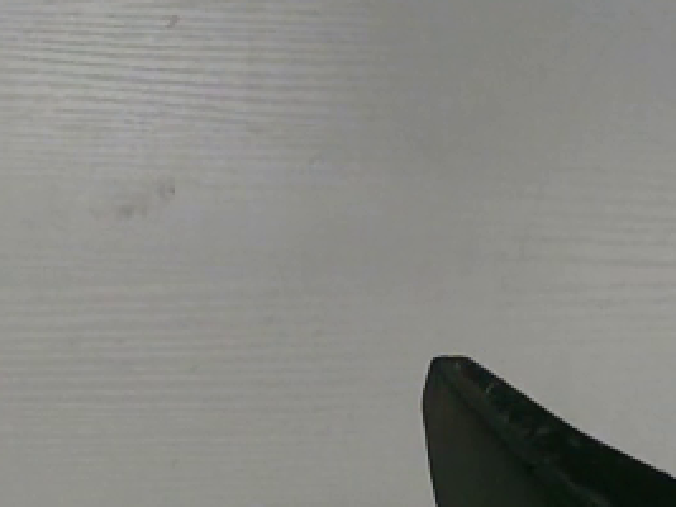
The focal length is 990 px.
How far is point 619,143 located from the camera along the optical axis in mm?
356

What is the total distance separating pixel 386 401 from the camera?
346 mm

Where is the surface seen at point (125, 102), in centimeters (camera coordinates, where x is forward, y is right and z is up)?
(34.4, -7.5, 5.3)

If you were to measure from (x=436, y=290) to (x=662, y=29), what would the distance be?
0.121m

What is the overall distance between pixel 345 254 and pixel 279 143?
1.78 inches

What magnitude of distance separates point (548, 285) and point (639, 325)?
0.034m

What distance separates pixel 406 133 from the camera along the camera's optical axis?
35.1 cm

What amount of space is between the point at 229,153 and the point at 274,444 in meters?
0.103

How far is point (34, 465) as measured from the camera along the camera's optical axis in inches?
13.23

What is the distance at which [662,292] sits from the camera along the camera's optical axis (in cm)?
35.5

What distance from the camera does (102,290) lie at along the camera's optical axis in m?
0.341

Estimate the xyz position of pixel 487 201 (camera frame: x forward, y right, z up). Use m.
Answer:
(0.352, 0.051, 0.018)

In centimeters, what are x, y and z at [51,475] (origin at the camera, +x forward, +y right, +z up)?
(33.6, -10.0, -7.7)

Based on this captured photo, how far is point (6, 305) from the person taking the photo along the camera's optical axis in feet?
1.110

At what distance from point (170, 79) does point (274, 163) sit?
47 mm

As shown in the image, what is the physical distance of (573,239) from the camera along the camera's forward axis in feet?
1.159

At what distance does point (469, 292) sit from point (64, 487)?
0.156 m

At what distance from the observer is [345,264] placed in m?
0.347
